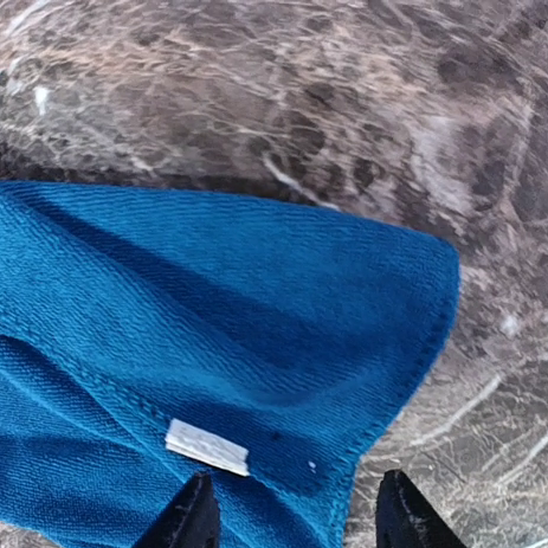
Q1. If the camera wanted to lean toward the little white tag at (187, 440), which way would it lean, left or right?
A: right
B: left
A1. B

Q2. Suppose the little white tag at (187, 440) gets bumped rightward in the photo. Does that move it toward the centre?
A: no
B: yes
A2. B

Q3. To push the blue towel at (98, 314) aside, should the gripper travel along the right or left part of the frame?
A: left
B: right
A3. A

